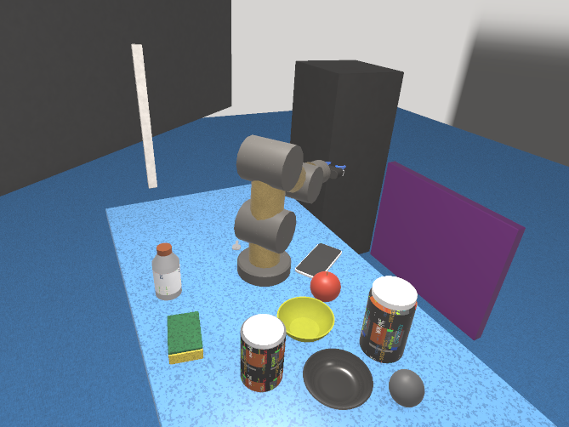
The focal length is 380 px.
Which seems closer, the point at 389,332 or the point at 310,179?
the point at 389,332

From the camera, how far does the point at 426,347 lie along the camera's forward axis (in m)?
0.748

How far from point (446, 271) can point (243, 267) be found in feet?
4.963

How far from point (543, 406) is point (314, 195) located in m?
1.528

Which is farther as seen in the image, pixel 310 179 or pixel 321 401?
pixel 310 179

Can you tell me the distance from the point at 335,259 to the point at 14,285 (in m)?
2.017

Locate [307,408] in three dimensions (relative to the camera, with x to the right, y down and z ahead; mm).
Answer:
(37, 314, 625)

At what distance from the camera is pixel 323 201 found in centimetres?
219.5

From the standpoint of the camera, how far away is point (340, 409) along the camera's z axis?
0.600 m

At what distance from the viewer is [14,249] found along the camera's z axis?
2415 mm

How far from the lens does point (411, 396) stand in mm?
607

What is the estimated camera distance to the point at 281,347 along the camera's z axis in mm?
610

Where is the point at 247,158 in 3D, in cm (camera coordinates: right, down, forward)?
(-7.3, -11.0, 76.7)

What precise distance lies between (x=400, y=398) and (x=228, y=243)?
56.5 centimetres

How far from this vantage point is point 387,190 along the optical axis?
2312mm

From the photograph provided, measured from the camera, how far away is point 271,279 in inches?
34.03
